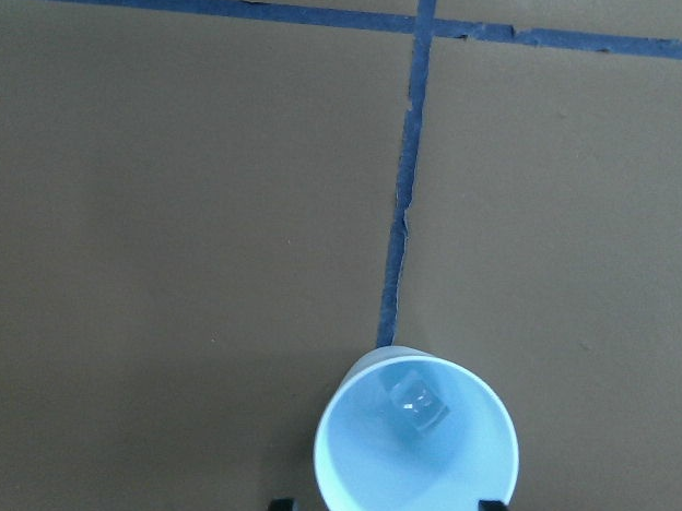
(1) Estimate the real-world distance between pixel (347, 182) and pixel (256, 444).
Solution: roughly 15.2 cm
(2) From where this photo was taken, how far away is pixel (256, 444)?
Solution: roughly 27.8 cm
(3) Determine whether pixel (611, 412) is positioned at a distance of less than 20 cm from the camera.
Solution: no
